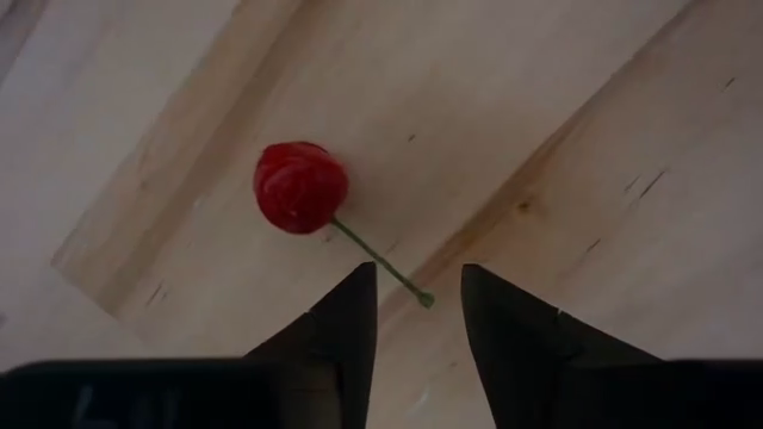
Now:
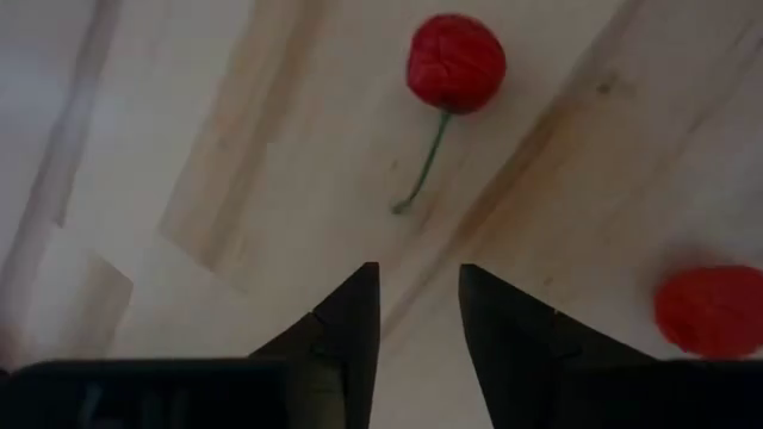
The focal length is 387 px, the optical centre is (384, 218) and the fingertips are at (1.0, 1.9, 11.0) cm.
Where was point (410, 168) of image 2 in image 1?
[344, 244]
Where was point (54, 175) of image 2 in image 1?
out of view
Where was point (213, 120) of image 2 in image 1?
[138, 160]
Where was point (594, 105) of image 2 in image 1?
[515, 218]
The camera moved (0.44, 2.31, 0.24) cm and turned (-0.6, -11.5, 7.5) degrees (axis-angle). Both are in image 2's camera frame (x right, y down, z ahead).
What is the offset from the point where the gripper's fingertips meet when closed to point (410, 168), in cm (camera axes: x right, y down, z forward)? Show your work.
In image 1: (344, 244)
Lens distortion: small
Without the rotation = (344, 244) rotated by (0.6, 11.5, -7.5) degrees = (425, 240)
Shift in y = 240 - 168 = 72 px
Pixels from centre = 240 - 218 = 22 px
Depth = (focal length · move down - pixels from centre · move ahead) / shift = (387 · 2.31 - 22 · 0.24) / 72 = (893.97 - 5.28) / 72 = 888.69 / 72 = 12.3 cm
Right of the camera = (x - centre x) · depth / focal length = (410 - 384) · 12.3 / 387 = 0.8 cm
Down from the camera = (y - centre y) · depth / focal length = (168 - 218) · 12.3 / 387 = -1.6 cm
Offset = (right, down, depth) - fingertips = (0.8, -1.6, 12.3) - (1.0, 1.9, 11.0) = (-0.2, -3.5, 1.3) cm
Between the fingers? no
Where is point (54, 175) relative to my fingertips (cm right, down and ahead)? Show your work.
In image 1: out of view, so can't triangulate
Depth ≈ 15.7 cm
Right of the camera ≈ -13.6 cm
Down from the camera ≈ -1.8 cm
Offset = (right, down, depth) - fingertips = (-13.6, -1.8, 15.7) - (1.0, 1.9, 11.0) = (-14.6, -3.7, 4.7) cm
Between the fingers? no
